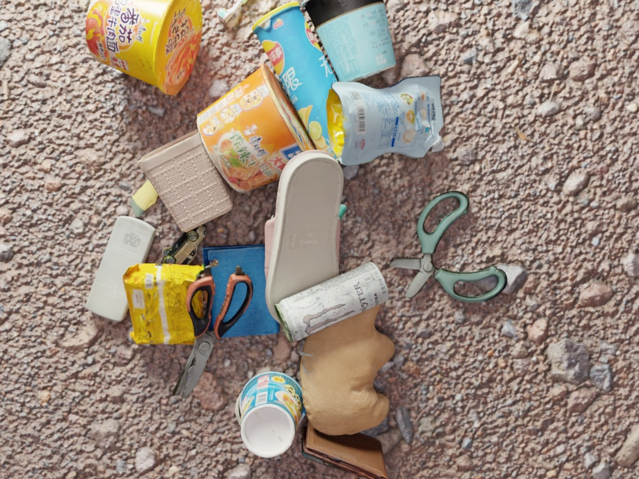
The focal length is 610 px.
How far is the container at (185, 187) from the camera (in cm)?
82.9
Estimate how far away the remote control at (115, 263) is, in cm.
88.0
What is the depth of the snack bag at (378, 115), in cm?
81.6
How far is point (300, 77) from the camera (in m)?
0.789
